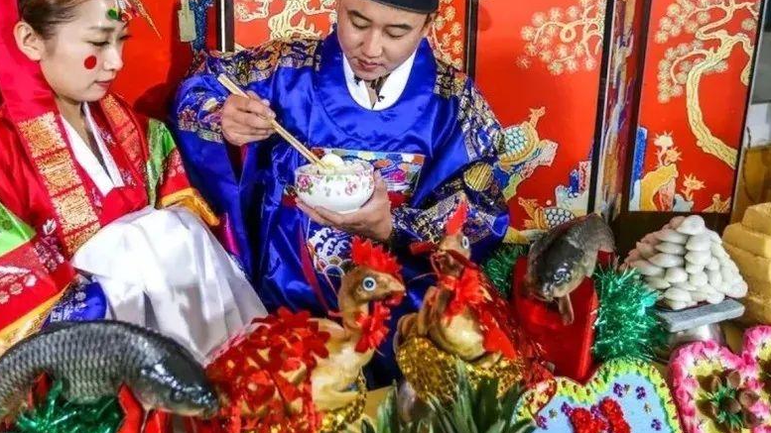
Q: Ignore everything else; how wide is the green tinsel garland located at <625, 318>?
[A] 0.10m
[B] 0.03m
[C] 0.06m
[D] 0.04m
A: [A] 0.10m
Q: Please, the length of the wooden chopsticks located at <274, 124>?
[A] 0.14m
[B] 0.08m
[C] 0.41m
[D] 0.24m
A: [D] 0.24m
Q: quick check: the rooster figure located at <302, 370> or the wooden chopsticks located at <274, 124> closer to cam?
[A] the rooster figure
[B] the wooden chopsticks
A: [A] the rooster figure
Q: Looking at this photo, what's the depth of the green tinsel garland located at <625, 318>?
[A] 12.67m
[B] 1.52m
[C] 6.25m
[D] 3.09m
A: [B] 1.52m
